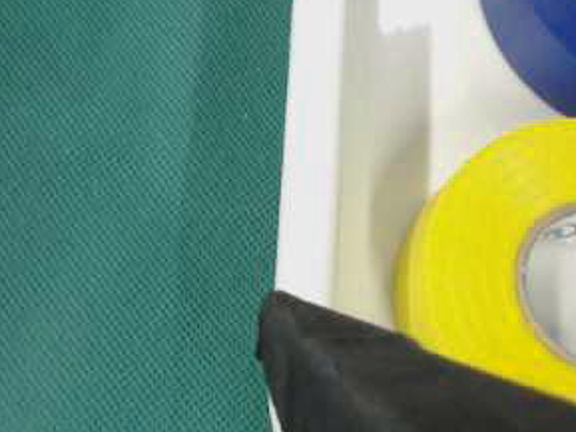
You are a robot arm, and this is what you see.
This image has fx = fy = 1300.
**How far back from the lens is the spot at <355, 140>? Reply in plain English.**
285 mm from the camera.

**Tell me the distance from the viewpoint to the spot at <437, 136>. Reply in plain English.**
It's 291 mm away.

**For the spot at <391, 140> and the spot at <321, 355>, which is farther from the camera? Reply in plain English.**
Farther: the spot at <391, 140>

**Quick one: depth of the spot at <190, 160>? Reply in plain English.**
Roughly 277 mm from the viewpoint.

**What is the distance between the camera and the spot at <260, 227>? Reply in plain English.**
It's roughly 275 mm from the lens.

